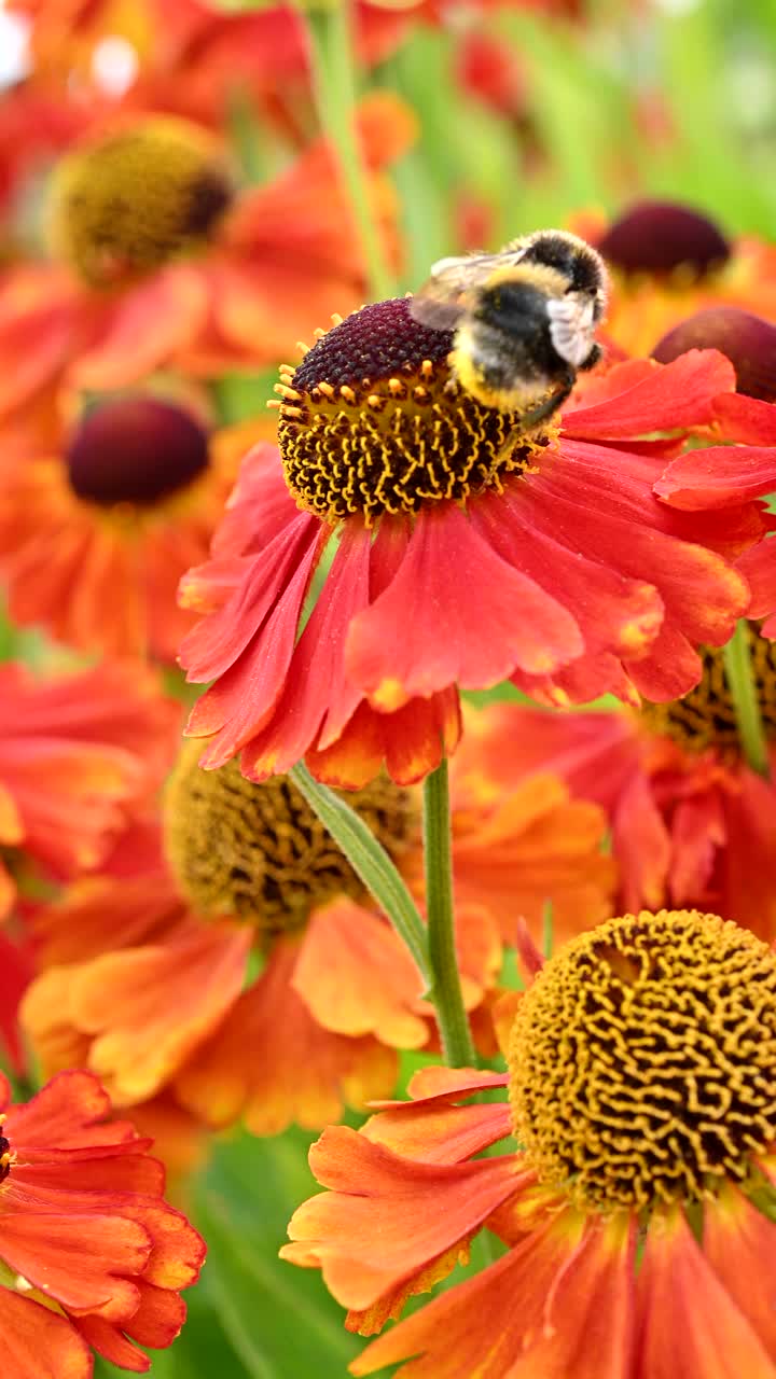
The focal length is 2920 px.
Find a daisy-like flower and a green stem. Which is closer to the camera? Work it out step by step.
Daisy-like flower: pixel (285, 944), depth: about 27.2 cm
Green stem: pixel (442, 921), depth: about 20.4 cm
Comparison: 20.4 < 27.2
Closer to the camera: green stem
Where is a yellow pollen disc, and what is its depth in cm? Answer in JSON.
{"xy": [391, 422], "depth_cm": 21.3}
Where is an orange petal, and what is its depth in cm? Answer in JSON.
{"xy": [388, 1214], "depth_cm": 19.4}
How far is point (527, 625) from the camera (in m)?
0.196
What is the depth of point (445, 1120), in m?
0.202
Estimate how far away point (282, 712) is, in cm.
20.3
